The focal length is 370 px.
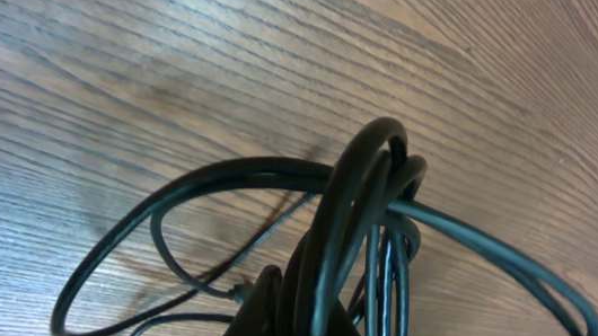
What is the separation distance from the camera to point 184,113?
0.204 m

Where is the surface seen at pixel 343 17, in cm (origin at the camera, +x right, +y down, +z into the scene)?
(2.7, -9.3, 22.2)

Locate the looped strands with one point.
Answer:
(357,213)

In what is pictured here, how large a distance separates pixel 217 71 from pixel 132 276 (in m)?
0.135

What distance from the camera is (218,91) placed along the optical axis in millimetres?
207

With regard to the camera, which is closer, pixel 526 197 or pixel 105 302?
pixel 105 302

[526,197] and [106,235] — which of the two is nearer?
[106,235]

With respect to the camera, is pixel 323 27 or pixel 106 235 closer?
pixel 106 235

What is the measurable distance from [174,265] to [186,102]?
104mm

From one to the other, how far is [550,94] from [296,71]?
256 millimetres

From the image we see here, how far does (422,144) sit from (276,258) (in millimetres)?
142

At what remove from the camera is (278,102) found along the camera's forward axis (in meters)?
0.224

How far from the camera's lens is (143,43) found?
18.3 centimetres

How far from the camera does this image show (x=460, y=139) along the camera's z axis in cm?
30.3

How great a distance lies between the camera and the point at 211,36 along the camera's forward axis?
0.195 metres

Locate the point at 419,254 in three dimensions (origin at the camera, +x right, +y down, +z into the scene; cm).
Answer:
(10.9, 7.8, 33.4)

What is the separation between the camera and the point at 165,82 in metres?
0.194

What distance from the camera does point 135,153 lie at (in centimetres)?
20.1
